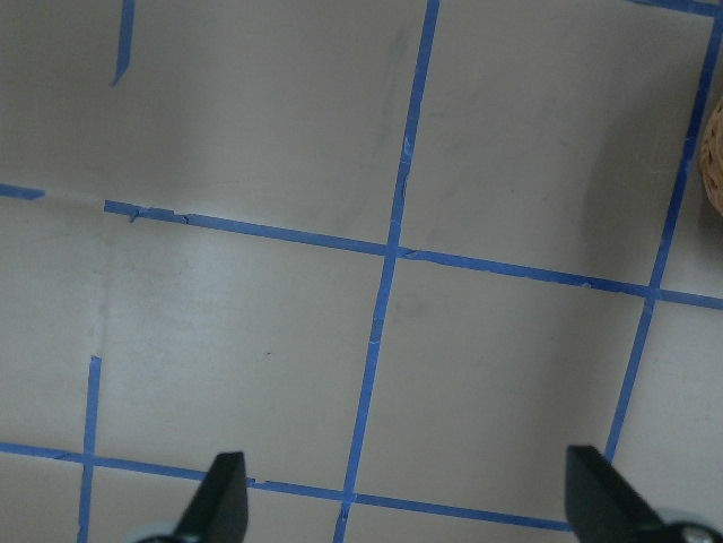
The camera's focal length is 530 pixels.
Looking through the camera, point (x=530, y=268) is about 462 mm away.
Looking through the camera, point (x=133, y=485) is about 495 mm away.
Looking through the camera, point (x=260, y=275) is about 461 mm away.
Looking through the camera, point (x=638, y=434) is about 491 mm away.
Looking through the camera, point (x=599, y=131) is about 442 mm away.
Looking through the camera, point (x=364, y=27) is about 426 mm away.
